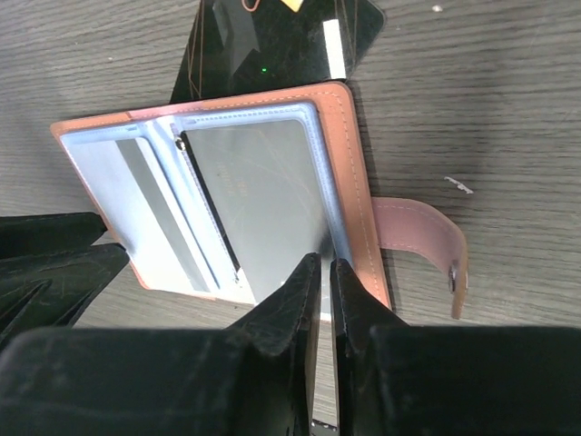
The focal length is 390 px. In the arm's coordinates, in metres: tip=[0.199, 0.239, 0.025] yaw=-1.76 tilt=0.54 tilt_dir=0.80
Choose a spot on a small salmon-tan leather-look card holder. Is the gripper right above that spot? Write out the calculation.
Small salmon-tan leather-look card holder: pixel (192, 179)
Going straight down, the gripper lands at: (340, 244)
Gap right in the picture ≈ -0.061 m
Gap up in the picture ≈ 0.021 m
Picture right, in the arm's axes = (cos(yaw), sin(yaw)) = (cos(-1.76), sin(-1.76)) = (-0.188, -0.982)
Picture up, in the arm's axes = (-sin(yaw), cos(yaw)) = (0.982, -0.188)
Move = gap right × picture right + gap up × picture up = -0.061 × (-0.188, -0.982) + 0.021 × (0.982, -0.188) = (0.032, 0.056) m
Target = tip + move = (0.199, 0.239) + (0.032, 0.056) = (0.231, 0.295) m
Distance to move = √(0.032² + 0.056²) = 0.064 m
Lined up (within 0.02 m)? 0.064 ≥ 0.02, so no
